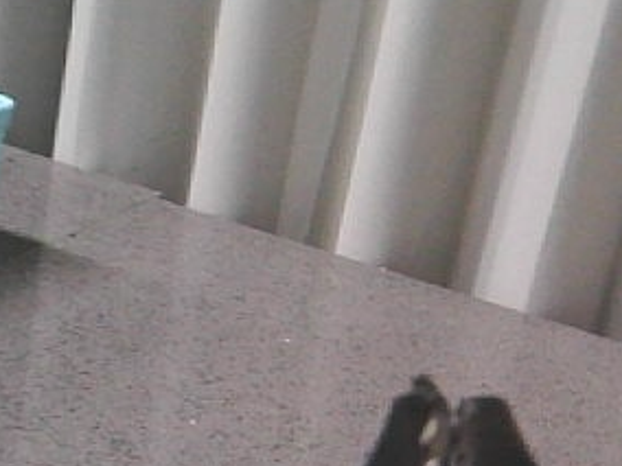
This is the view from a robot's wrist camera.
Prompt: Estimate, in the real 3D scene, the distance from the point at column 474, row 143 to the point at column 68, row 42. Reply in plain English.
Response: Looks like 326mm.

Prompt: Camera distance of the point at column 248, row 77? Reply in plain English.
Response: Approximately 787mm.

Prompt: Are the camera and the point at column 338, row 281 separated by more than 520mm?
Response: Yep.

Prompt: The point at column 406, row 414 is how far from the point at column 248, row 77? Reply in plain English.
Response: I get 695mm.

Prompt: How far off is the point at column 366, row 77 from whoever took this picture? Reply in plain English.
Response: I'd estimate 766mm.

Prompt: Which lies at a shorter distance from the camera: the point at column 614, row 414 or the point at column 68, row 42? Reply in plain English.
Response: That would be the point at column 614, row 414.

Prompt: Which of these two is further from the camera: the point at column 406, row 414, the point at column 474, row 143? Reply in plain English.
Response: The point at column 474, row 143 is the farther one.

